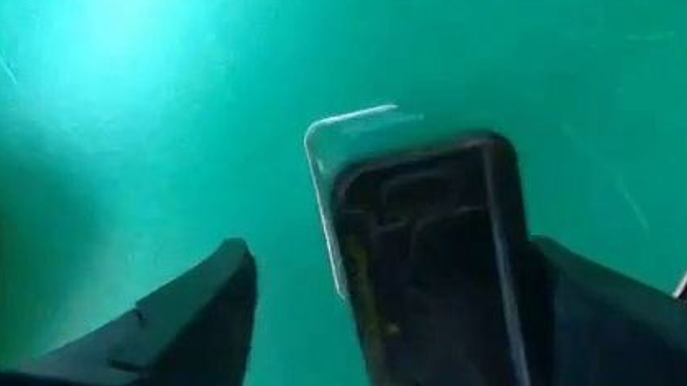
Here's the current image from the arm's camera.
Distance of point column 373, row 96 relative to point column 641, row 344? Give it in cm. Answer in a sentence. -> The distance of point column 641, row 344 from point column 373, row 96 is about 10.8 cm.
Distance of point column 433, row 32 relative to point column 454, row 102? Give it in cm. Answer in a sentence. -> The distance of point column 454, row 102 from point column 433, row 32 is about 2.2 cm.
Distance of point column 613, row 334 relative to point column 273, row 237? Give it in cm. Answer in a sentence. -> The distance of point column 273, row 237 from point column 613, row 334 is about 11.1 cm.
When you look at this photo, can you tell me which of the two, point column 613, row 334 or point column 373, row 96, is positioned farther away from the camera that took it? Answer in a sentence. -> Ranking point column 613, row 334 and point column 373, row 96 by depth, the farther comes out as point column 373, row 96.
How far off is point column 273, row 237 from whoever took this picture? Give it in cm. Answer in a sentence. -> In this image, the depth of point column 273, row 237 is roughly 16.9 cm.
